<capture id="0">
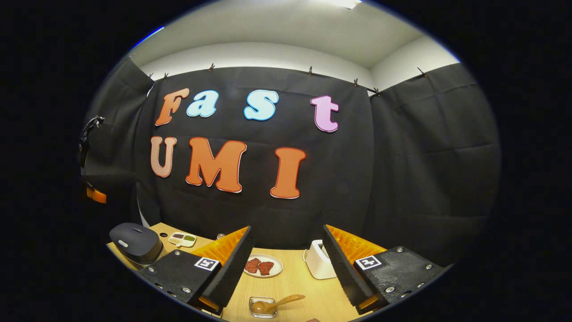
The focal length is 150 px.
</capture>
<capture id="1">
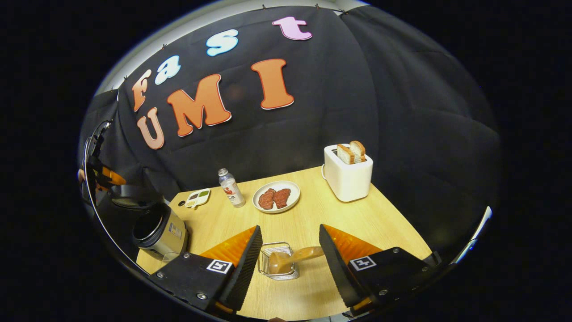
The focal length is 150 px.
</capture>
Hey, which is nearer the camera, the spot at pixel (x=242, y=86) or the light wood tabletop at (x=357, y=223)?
light wood tabletop at (x=357, y=223)
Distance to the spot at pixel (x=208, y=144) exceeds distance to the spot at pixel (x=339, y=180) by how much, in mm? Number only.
251
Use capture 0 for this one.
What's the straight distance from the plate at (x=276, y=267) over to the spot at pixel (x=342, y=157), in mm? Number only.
751
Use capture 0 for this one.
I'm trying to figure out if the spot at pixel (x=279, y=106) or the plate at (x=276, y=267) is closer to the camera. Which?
plate at (x=276, y=267)
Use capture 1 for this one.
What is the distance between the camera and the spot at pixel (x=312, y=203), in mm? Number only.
495
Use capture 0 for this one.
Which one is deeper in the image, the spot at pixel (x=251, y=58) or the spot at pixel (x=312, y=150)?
spot at pixel (x=251, y=58)
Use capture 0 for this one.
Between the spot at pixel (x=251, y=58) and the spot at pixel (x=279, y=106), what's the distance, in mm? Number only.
1595
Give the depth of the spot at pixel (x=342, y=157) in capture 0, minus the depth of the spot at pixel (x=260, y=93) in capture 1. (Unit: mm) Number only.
219
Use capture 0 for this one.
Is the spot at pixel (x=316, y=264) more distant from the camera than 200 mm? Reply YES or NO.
YES
